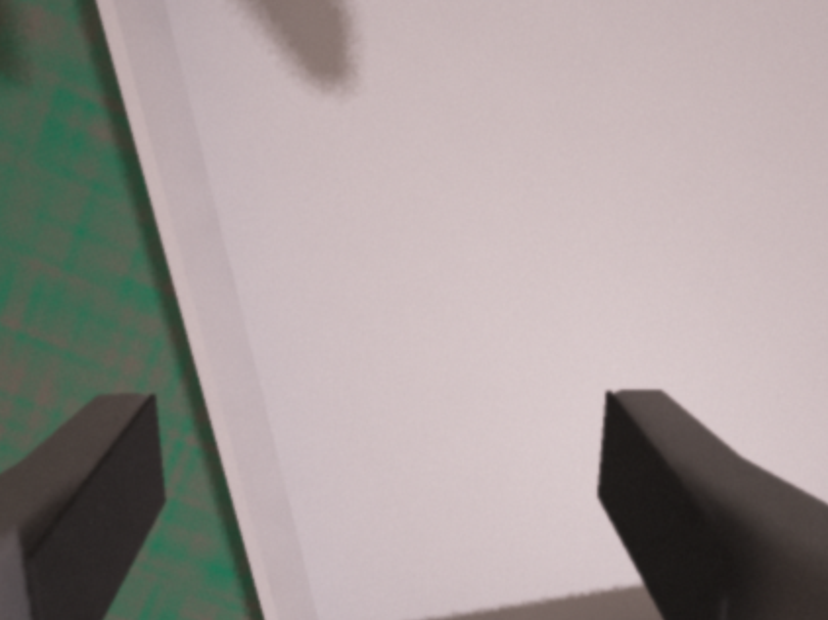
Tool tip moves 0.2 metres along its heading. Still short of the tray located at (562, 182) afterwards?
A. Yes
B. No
B
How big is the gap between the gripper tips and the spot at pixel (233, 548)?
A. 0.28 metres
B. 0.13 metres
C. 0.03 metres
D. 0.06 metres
B
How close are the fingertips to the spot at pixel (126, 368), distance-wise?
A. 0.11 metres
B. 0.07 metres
A
